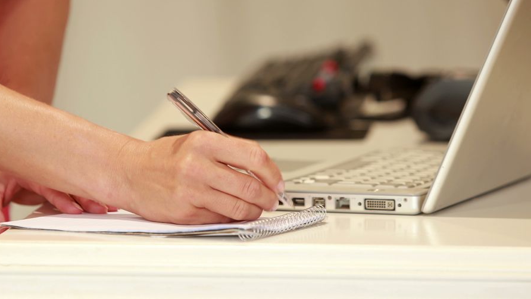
the spiral notebook major axis length: 0.189 metres
less depth (the spiral notebook vs the laptop keyboard): the spiral notebook
